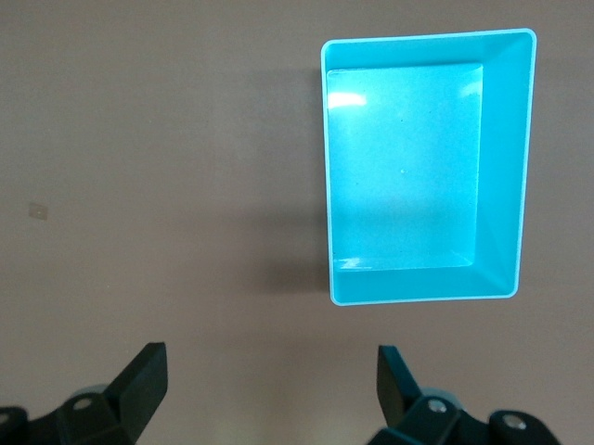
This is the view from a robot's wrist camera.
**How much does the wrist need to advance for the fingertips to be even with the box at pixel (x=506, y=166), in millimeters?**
About 305 millimeters.

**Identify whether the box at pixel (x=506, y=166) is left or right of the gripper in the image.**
Right.

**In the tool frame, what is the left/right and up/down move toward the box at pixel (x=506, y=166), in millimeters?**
280 millimeters to the right; 99 millimeters up.

